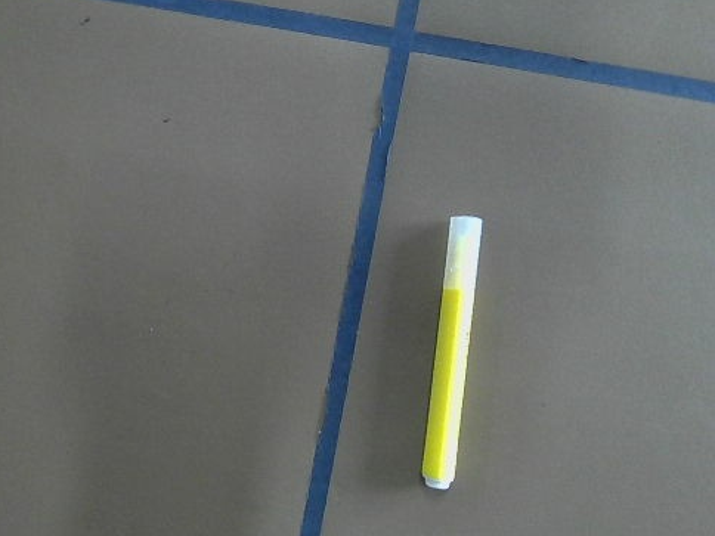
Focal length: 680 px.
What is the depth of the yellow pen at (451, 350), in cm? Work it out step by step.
True size ≈ 13.2 cm
Edges: (436, 487), (466, 216)
Size in the image = √((466 − 436)² + (487 − 216)²) = 273 px
Distance = focal length × true size ÷ size in the image = 680 × 13.2 ÷ 273 = 32.9 cm
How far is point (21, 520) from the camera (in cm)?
34.6
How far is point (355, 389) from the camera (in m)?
0.34
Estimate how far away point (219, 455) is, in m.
0.34
